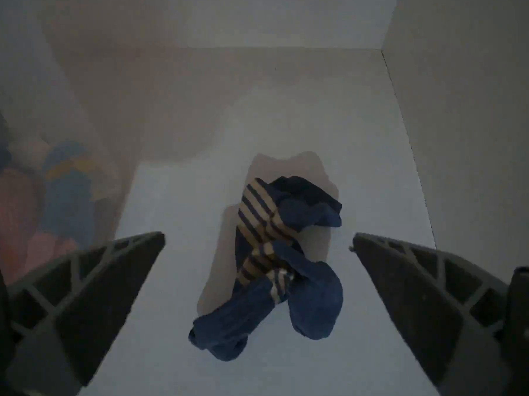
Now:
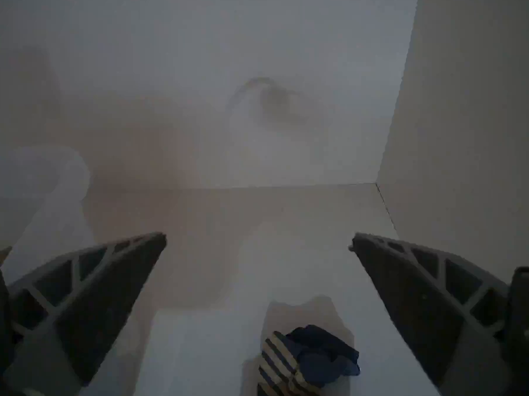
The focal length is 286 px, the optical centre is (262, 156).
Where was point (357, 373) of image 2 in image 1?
[338, 224]
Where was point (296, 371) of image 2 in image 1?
[274, 213]
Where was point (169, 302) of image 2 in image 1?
[153, 154]
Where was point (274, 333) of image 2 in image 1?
[256, 180]
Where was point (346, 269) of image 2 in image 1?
[337, 129]
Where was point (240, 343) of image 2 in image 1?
[222, 191]
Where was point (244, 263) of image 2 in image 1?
[231, 119]
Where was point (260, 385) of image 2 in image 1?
[238, 227]
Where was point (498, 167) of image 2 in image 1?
out of view
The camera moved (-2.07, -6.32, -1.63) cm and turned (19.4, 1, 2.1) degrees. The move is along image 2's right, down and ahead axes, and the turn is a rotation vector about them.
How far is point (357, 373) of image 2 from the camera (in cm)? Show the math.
Match in image 1: (338, 224)
Lens distortion: too large to triangulate
Depth ~ 25.1 cm
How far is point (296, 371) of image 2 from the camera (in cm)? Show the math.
Match in image 1: (274, 213)
Lens distortion: too large to triangulate
Depth ~ 24.0 cm
